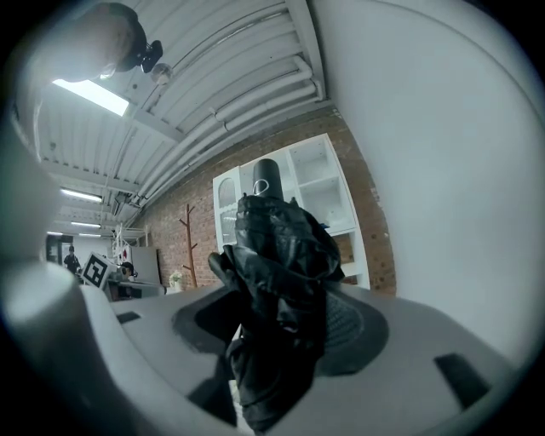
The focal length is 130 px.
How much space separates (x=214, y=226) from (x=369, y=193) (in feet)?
5.320

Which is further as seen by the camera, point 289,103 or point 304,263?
point 289,103

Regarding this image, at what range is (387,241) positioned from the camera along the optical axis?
2.699 feet

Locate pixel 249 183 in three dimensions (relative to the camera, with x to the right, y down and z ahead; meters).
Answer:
(-0.227, -0.297, 1.067)

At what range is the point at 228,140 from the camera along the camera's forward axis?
4.472 ft

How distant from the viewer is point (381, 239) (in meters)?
0.843

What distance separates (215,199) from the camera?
1.035 metres

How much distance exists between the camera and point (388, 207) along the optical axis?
760 mm

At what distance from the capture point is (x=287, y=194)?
0.888 metres

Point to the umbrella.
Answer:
[281,256]

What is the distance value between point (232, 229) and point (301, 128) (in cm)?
122.2

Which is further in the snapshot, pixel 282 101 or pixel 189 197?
pixel 189 197

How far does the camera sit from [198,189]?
1.649 metres

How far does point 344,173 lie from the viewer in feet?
3.268

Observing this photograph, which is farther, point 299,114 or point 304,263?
point 299,114

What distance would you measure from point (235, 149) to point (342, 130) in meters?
1.246

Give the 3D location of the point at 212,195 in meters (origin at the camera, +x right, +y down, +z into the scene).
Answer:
(-0.799, -0.288, 1.519)

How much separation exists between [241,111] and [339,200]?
1.330m
